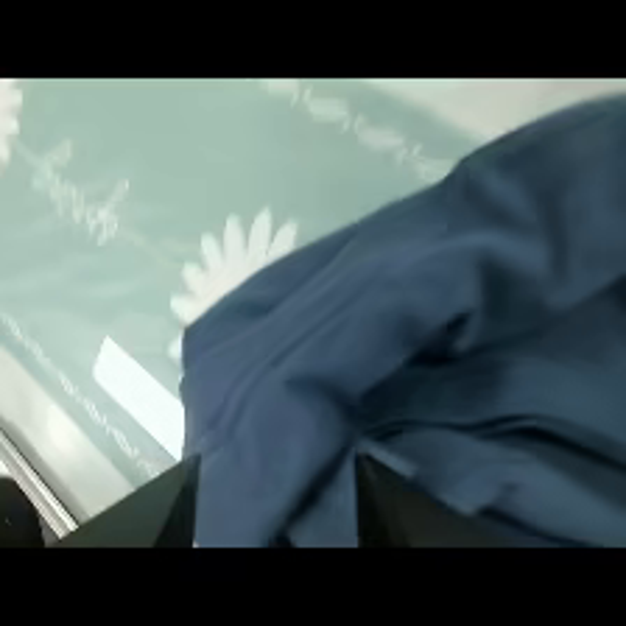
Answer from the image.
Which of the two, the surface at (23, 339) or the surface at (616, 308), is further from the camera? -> the surface at (23, 339)
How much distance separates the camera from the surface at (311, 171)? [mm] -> approximately 341 mm
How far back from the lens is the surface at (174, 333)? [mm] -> approximately 412 mm
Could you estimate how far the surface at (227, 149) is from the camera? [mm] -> approximately 376 mm
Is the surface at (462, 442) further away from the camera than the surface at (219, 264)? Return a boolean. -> false
